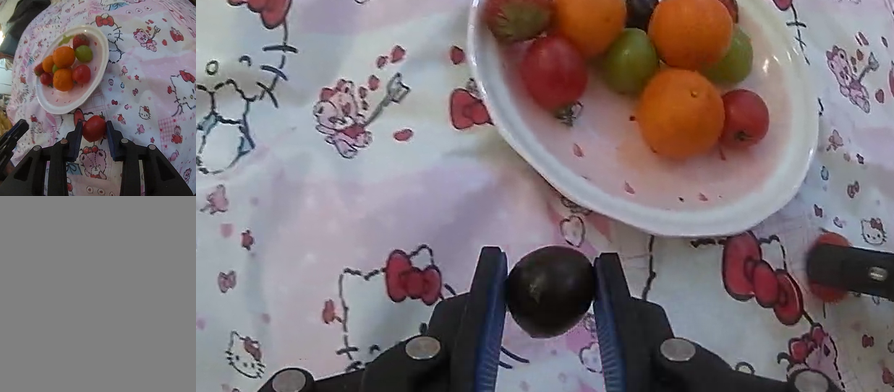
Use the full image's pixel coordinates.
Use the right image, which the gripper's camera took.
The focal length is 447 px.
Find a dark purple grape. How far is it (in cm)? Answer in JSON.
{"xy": [549, 292], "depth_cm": 10.9}
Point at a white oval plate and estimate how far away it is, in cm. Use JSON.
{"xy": [799, 94], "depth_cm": 23.3}
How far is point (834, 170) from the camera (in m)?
0.231
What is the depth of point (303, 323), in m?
0.142
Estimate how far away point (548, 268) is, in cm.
11.2
